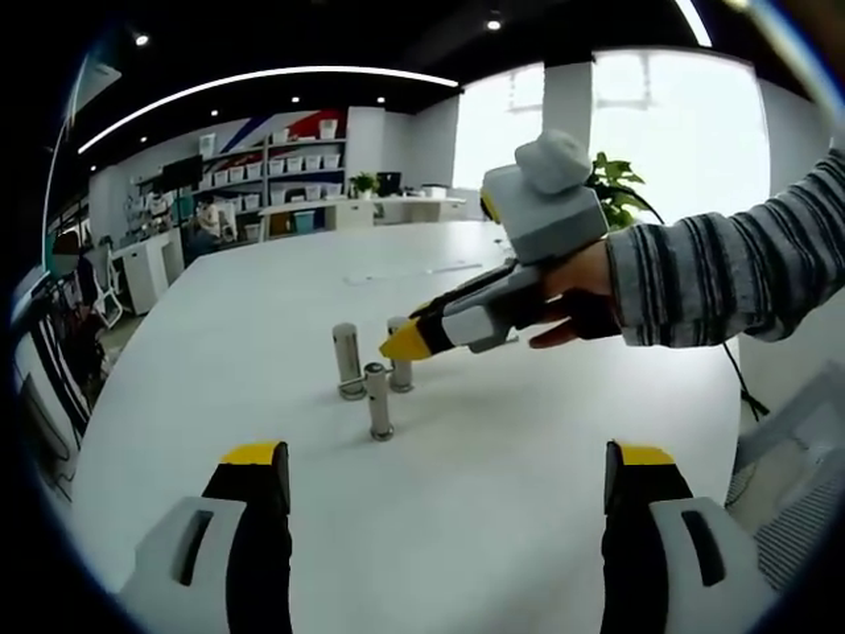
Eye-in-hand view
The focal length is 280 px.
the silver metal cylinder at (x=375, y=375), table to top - 0.062 m.
